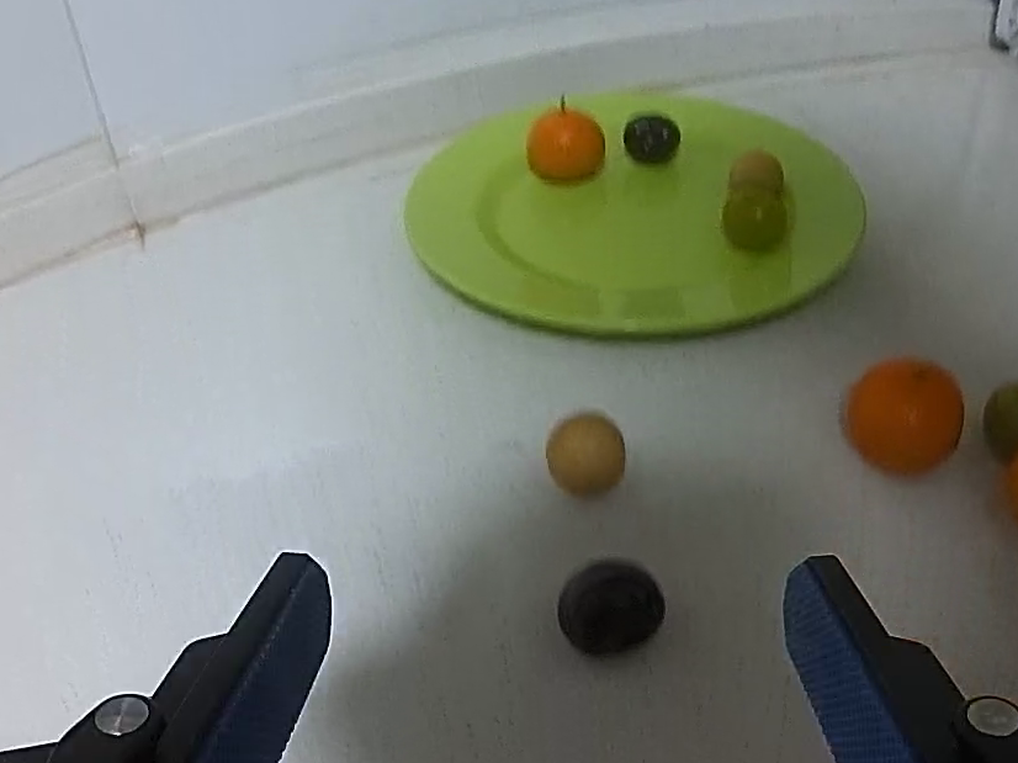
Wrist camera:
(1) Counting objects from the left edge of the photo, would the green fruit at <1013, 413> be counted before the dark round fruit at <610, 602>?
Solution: no
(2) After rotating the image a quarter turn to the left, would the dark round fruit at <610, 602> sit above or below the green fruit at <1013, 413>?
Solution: below
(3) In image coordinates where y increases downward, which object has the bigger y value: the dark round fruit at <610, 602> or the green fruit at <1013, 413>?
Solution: the dark round fruit
